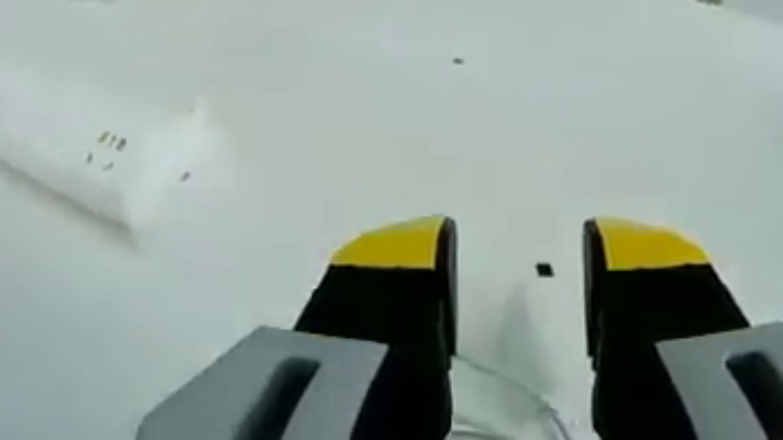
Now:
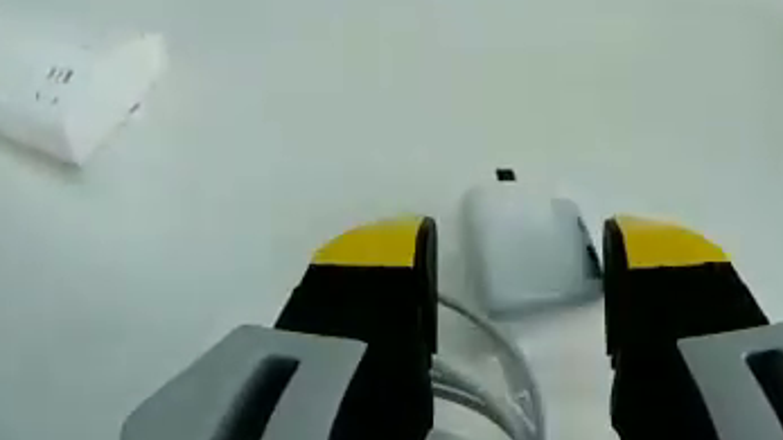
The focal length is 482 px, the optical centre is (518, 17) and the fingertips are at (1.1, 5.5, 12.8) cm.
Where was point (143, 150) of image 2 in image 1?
[189, 219]
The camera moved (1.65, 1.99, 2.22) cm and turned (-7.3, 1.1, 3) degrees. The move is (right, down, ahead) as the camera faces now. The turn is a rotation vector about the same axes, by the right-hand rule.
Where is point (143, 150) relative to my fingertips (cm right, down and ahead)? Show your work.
Same point in image 1: (189, 219)
Lens distortion: too large to triangulate
Depth ≈ 16.1 cm
Right of the camera ≈ -16.8 cm
Down from the camera ≈ 5.9 cm
From the fingertips = (right, down, depth) - fingertips = (-16.8, 5.9, 16.1) - (1.1, 5.5, 12.8) = (-17.9, 0.4, 3.3) cm
Is that point where the fingertips would close? no
